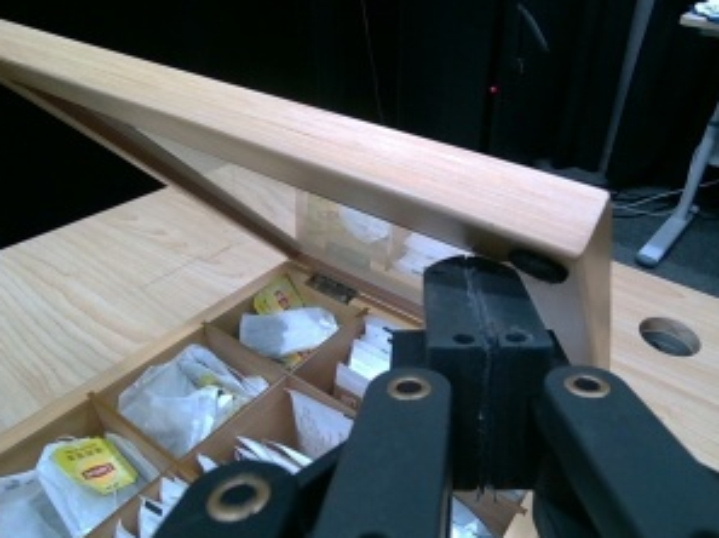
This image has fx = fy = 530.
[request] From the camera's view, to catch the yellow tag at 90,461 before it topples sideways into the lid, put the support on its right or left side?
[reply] right
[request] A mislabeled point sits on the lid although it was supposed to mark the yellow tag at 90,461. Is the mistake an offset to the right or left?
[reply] right
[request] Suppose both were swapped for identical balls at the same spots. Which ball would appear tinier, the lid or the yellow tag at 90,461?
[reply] the yellow tag
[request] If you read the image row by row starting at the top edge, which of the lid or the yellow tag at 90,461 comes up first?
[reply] the lid
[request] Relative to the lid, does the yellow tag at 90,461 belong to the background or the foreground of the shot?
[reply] the background
